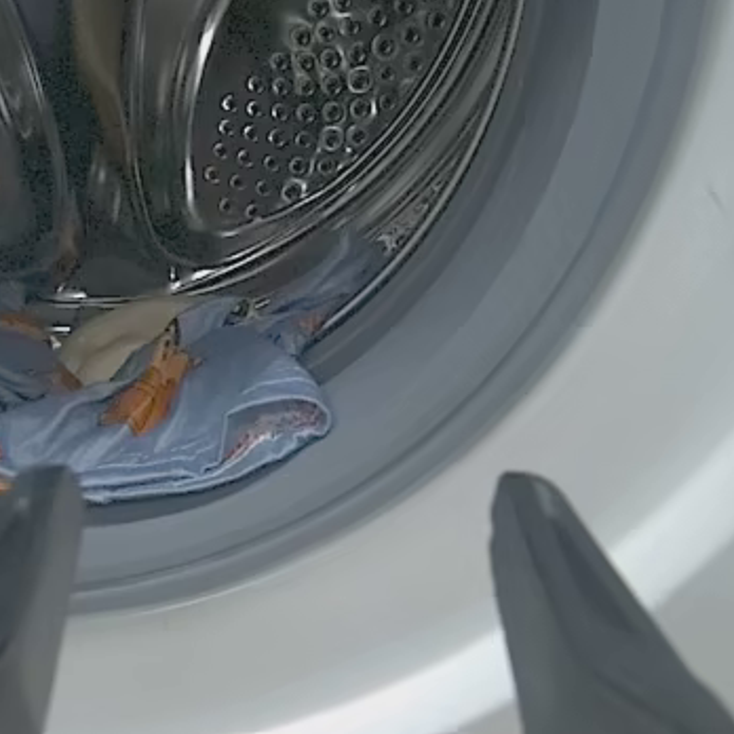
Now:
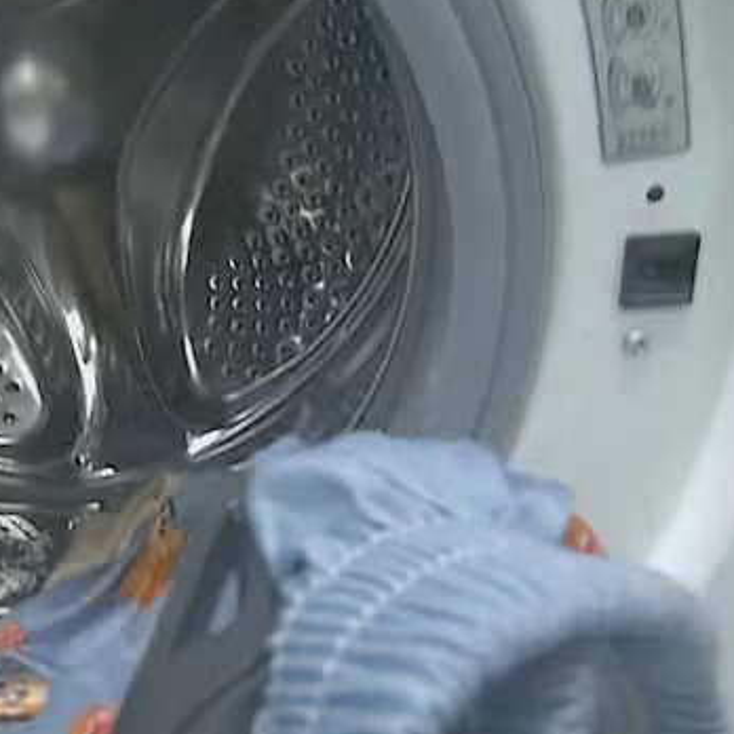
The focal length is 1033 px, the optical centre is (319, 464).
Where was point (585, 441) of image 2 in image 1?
[673, 320]
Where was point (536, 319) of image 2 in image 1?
[664, 161]
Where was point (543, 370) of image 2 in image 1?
[652, 225]
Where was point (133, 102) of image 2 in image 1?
out of view
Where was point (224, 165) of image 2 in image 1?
out of view
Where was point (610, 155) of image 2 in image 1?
out of view
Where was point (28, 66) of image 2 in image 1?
out of view
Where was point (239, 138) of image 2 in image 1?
out of view
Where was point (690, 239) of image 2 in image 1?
out of view
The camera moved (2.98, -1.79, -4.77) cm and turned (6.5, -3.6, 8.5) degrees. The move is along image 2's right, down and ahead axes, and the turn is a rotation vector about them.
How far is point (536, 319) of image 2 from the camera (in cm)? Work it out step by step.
Match in image 1: (664, 161)
Lens distortion: small
Corrected for the turn = (664, 161) rotated by (-6.5, 3.6, -8.5) degrees = (686, 228)
Shift in x = 686 - 536 = 150 px
Pixels from centre = 686 - 319 = 367 px
Depth = (focal length · move right - pixels from centre · move ahead) / shift = (1033 · 2.98 - 367 · (-4.77)) / 150 = (3078.34 - (-1750.59)) / 150 = 4828.93 / 150 = 32.2 cm
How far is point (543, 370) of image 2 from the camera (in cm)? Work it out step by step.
Match in image 1: (652, 225)
Lens distortion: small
Corrected for the turn = (652, 225) rotated by (-6.5, 3.6, -8.5) degrees = (686, 291)
Shift in x = 686 - 543 = 143 px
Pixels from centre = 686 - 319 = 367 px
Depth = (focal length · move right - pixels from centre · move ahead) / shift = (1033 · 2.98 - 367 · (-4.77)) / 143 = (3078.34 - (-1750.59)) / 143 = 4828.93 / 143 = 33.8 cm
